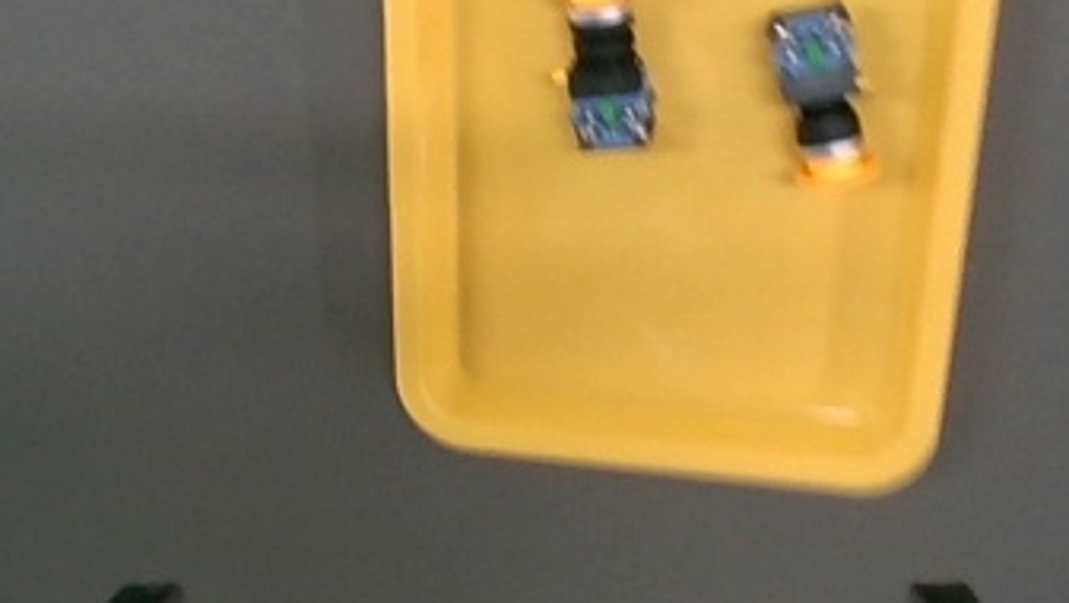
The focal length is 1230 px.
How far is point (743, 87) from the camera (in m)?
0.571
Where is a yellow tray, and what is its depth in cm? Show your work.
Position in the image: (683, 309)
Edge pixels: (389, 109), (978, 133)
Apparent size = √((978 - 389)² + (133 - 109)²) = 589 px
Actual size ≈ 26.5 cm
Distance = focal length × actual size / apparent size = 1230 × 26.5 / 589 = 55.3 cm
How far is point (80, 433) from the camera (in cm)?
69.1
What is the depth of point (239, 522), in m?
0.694
